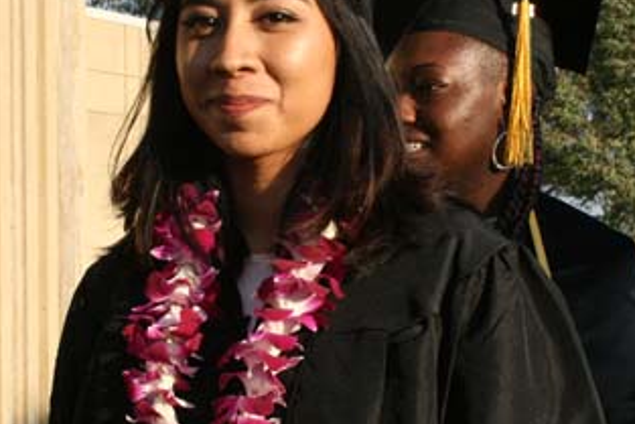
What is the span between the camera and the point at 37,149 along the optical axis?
8.78 meters

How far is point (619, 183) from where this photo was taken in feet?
56.6

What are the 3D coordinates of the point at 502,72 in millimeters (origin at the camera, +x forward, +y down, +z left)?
(3300, -297, -391)

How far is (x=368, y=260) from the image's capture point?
7.25ft

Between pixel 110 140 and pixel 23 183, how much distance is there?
1.44 m

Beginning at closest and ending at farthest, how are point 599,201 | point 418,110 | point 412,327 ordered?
point 412,327 → point 418,110 → point 599,201

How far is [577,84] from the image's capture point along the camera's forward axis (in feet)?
59.6

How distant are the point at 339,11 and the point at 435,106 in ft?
3.11

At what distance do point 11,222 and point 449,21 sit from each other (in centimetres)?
567

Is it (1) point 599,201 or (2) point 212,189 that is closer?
(2) point 212,189

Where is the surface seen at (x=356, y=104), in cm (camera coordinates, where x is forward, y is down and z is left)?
(230, -16, -6)

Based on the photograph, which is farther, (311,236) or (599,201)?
(599,201)

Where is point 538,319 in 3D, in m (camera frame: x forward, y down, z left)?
(2.23, 0.15, -0.32)

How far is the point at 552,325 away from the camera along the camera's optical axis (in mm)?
2240

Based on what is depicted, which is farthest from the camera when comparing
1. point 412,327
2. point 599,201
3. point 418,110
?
point 599,201

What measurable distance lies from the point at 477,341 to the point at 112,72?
7.96 metres

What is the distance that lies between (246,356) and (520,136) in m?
1.20

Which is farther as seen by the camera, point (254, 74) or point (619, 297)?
point (619, 297)

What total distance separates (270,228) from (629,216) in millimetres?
15587

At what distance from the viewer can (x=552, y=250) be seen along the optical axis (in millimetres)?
3331

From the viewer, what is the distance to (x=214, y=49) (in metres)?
2.25

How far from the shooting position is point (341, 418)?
6.90ft

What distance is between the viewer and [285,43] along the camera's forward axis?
2237 millimetres
